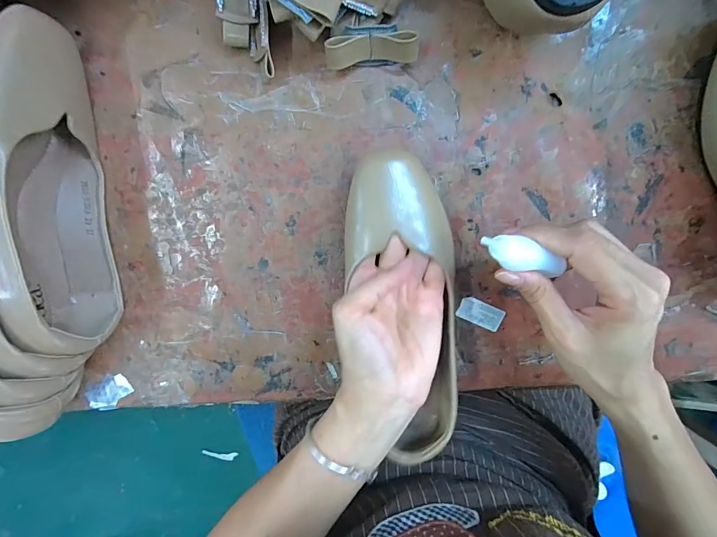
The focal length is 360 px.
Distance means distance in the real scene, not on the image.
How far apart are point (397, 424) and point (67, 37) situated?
34.3 cm

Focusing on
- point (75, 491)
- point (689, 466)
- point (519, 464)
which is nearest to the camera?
point (689, 466)

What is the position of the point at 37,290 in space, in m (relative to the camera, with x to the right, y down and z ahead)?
(-0.241, 0.016, 0.271)

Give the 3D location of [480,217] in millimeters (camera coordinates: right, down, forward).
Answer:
(101, -42, 298)

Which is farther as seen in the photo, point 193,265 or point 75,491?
point 75,491

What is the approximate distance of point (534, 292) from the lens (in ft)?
0.731

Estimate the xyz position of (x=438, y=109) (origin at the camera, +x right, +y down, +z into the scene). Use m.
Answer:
(0.063, -0.125, 0.285)

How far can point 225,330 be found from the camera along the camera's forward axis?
0.315 meters

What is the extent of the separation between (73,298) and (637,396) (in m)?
0.416

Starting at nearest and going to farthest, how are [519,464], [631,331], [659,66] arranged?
[631,331]
[659,66]
[519,464]

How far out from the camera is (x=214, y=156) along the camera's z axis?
291mm

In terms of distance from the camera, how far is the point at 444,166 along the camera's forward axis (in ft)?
0.955

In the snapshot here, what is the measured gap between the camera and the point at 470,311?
12.33 inches

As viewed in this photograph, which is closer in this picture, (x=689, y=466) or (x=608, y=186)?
(x=689, y=466)

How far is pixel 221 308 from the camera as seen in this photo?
312mm

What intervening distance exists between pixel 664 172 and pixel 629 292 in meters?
0.169

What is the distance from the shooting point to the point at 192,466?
1.147 metres

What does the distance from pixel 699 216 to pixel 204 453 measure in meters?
1.260

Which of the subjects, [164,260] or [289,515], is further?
[164,260]

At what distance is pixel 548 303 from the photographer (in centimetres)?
22.1

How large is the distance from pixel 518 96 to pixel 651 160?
121 millimetres

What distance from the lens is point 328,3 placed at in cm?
23.7

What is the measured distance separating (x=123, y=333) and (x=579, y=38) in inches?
17.40
